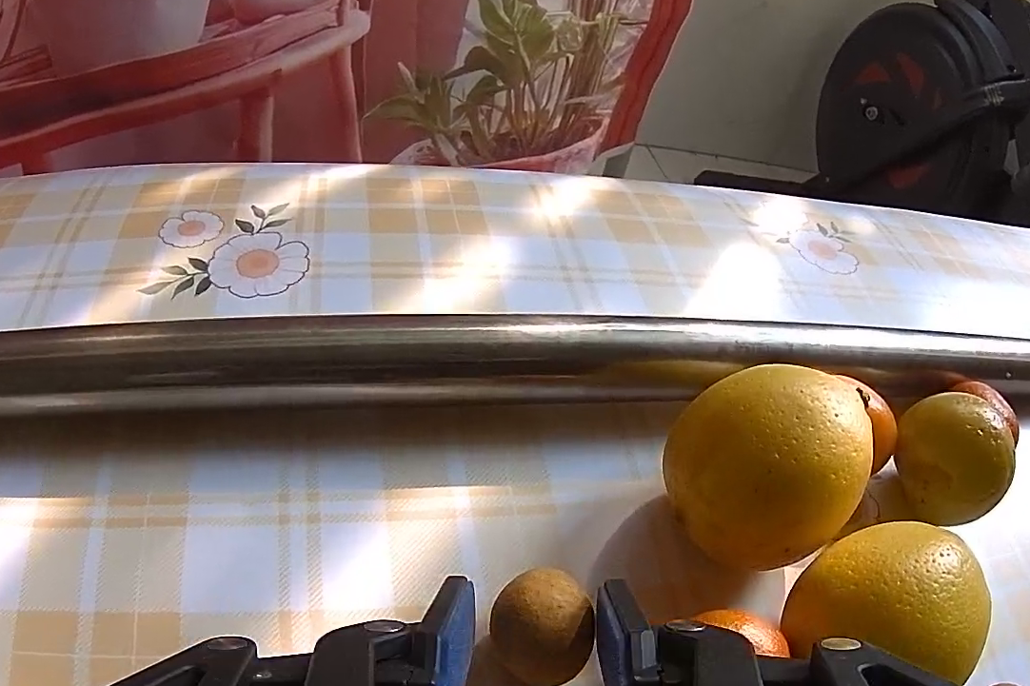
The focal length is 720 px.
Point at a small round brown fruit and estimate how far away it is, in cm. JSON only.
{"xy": [542, 613], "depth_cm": 14.1}
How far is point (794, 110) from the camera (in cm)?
130.0
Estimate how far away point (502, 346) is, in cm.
20.5
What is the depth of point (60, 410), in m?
0.175
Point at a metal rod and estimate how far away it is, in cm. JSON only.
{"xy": [283, 360], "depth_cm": 19.0}
